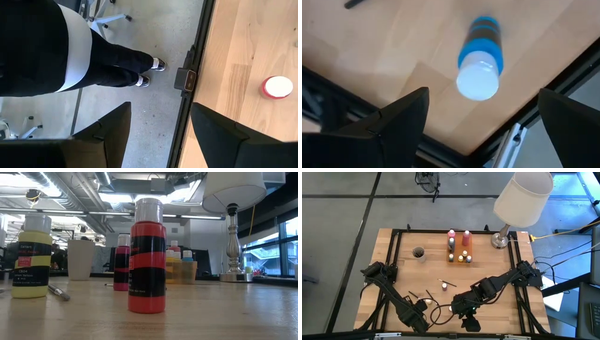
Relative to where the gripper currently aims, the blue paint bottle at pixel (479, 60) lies 0.1 centimetres left and 1.5 centimetres up.
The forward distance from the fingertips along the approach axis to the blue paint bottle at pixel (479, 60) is 1.7 centimetres.
